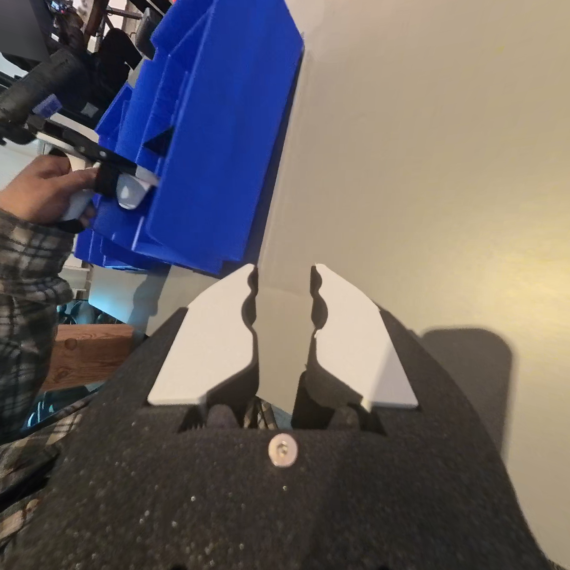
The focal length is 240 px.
In the real scene, the beige table near (x=432, y=154) and point (x=282, y=99) are separated by 173 millimeters, point to point.
Seen from the camera, of the beige table near (x=432, y=154) and point (x=248, y=348) the further one is the beige table near (x=432, y=154).
From point (x=86, y=492) to point (x=184, y=364) it is 31 millimeters.
Of point (x=86, y=492) and point (x=282, y=99), the one nearer the lens is point (x=86, y=492).
The range from the camera to point (x=194, y=340) is 79 millimeters.
The z-distance from the camera to point (x=472, y=337) is 150 millimeters.
